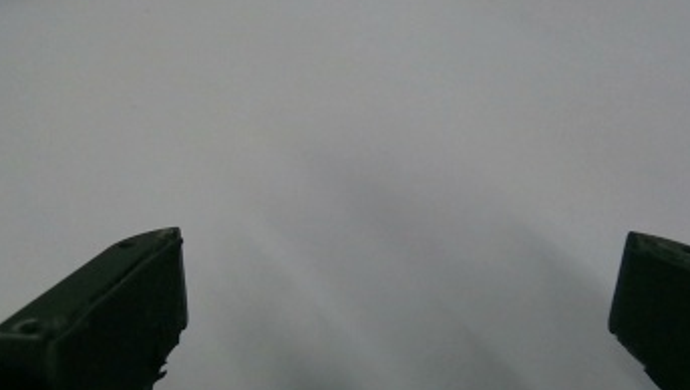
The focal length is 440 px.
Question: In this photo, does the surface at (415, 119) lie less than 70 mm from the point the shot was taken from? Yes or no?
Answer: no

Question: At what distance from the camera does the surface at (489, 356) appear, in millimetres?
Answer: 120

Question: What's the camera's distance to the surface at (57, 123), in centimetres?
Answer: 18.7

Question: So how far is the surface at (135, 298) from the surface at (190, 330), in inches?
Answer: 2.5

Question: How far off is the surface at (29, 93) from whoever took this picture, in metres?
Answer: 0.200

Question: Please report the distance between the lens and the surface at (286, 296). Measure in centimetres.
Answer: 13.4

